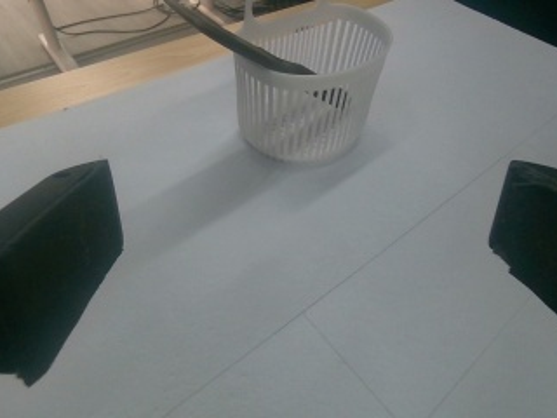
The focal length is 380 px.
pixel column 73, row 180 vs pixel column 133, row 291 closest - Pixel column 73, row 180.
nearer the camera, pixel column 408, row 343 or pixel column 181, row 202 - Pixel column 408, row 343.
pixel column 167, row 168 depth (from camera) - 33 centimetres.
